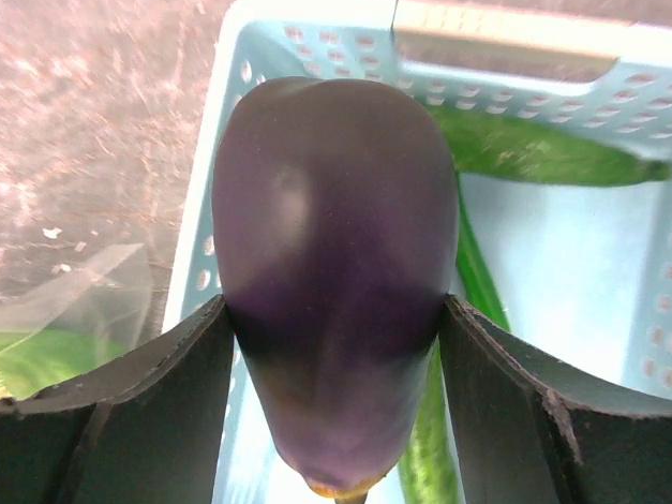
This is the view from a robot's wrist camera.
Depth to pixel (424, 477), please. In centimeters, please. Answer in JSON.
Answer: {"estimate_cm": 22.2}
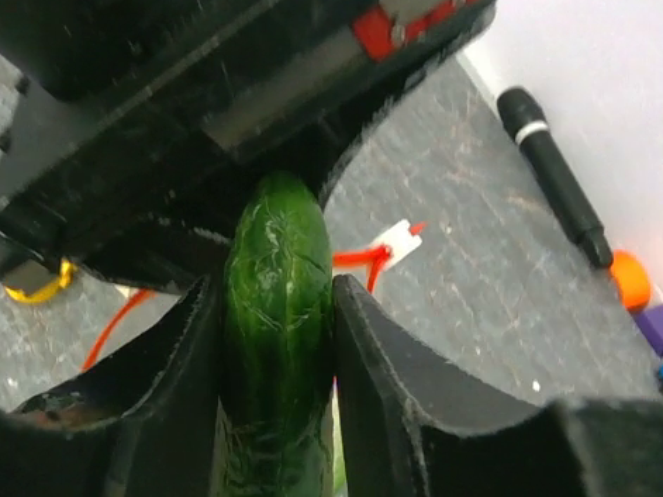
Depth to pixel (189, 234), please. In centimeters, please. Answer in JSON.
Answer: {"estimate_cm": 14.8}
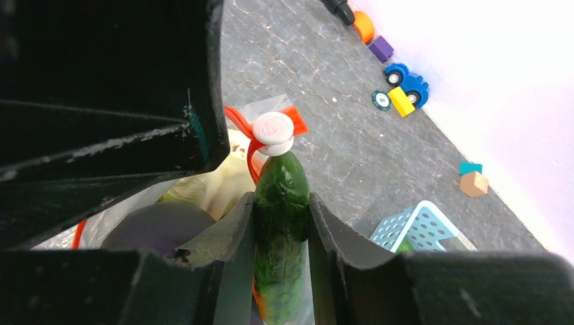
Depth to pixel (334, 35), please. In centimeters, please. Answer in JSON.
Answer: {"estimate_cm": 51.4}
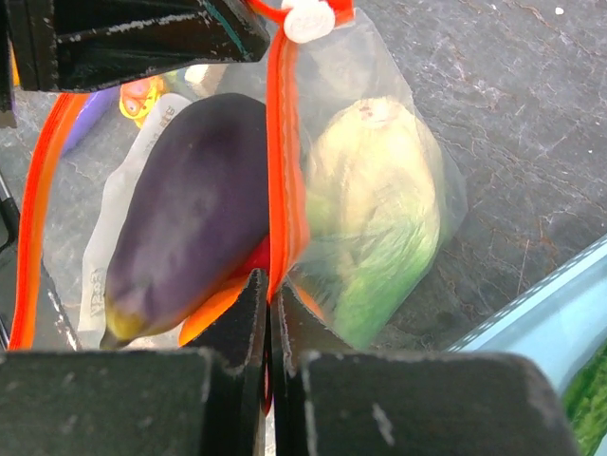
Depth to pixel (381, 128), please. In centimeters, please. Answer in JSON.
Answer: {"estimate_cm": 20.8}
